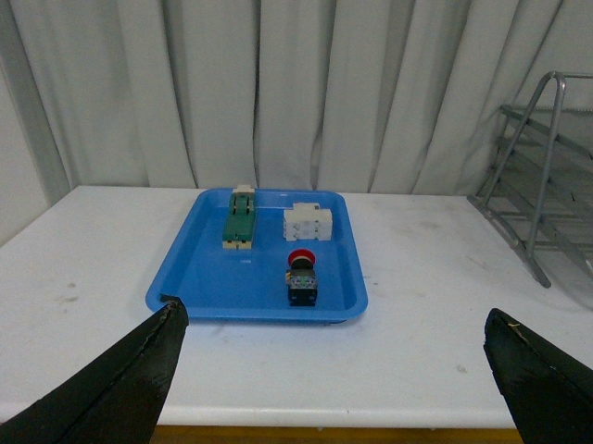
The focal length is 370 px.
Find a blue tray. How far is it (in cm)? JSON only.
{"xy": [220, 282], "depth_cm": 49.6}
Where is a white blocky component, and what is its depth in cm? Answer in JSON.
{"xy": [308, 221], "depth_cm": 56.8}
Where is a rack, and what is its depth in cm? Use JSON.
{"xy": [547, 145], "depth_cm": 50.4}
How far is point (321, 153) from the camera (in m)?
0.70
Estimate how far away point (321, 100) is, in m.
0.65
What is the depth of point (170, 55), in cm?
60.4
